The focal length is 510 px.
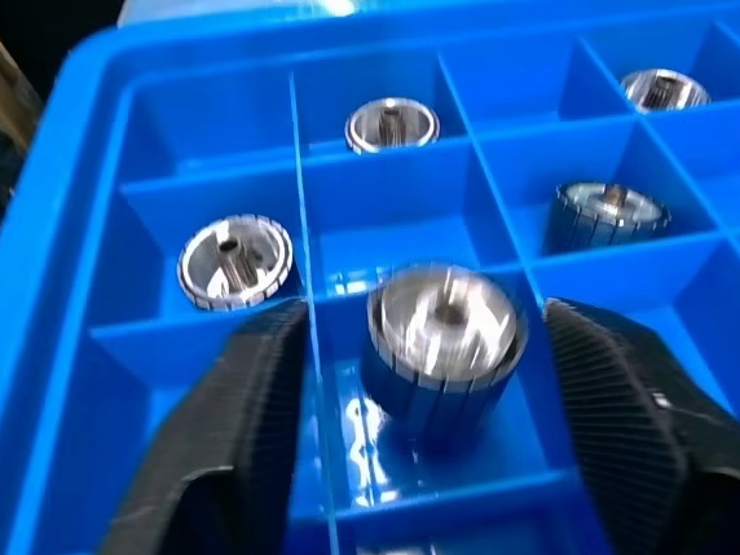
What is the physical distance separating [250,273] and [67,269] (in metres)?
0.046

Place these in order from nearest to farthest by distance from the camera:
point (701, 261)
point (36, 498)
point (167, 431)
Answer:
point (167, 431)
point (36, 498)
point (701, 261)

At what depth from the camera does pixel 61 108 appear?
14.1 cm

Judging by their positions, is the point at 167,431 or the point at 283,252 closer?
the point at 167,431

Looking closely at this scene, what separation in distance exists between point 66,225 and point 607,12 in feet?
0.599

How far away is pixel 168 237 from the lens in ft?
0.530

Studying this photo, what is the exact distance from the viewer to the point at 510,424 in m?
0.137

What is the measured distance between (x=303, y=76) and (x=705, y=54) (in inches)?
5.94

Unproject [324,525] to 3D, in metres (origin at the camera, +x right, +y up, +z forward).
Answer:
(-0.009, -0.050, 0.103)

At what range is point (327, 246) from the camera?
6.94 inches

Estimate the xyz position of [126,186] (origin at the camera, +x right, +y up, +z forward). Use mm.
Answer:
(-70, 26, 146)

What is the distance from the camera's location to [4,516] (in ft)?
0.278

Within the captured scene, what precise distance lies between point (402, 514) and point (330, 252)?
0.302ft

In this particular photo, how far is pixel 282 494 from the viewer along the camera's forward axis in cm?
7.6

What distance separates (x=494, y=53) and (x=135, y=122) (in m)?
0.125

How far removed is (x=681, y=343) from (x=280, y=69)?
15.5 cm

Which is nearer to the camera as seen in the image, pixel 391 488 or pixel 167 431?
pixel 167 431

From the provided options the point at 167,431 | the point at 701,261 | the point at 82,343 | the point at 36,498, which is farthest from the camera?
the point at 701,261

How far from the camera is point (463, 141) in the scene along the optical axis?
0.158m

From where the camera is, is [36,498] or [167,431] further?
[36,498]

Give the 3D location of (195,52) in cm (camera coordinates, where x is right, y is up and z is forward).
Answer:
(-5.7, 7.3, 16.4)

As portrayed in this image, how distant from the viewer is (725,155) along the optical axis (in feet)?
0.578

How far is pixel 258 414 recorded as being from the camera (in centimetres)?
6.7
